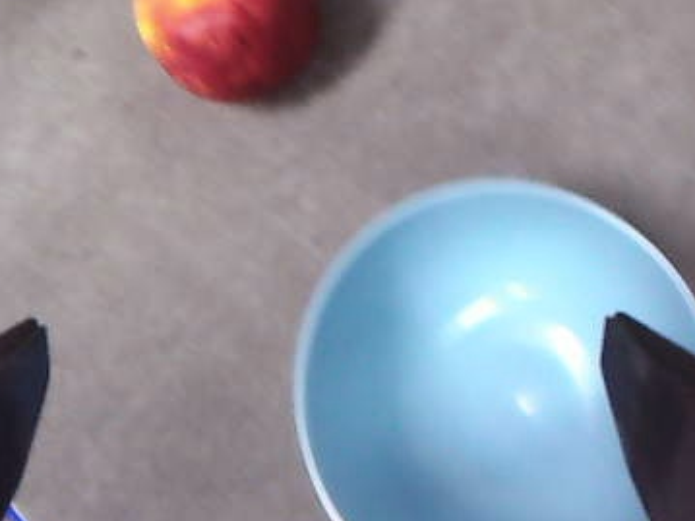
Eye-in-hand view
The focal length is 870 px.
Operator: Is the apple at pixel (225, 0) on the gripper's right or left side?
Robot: left
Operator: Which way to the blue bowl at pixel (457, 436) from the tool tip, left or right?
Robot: right
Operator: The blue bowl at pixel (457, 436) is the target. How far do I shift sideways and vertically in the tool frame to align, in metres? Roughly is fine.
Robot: right 0.04 metres, down 0.13 metres
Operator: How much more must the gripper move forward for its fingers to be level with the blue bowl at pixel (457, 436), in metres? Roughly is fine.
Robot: roughly 0.13 metres
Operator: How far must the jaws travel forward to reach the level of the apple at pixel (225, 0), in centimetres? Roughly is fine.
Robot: roughly 22 centimetres
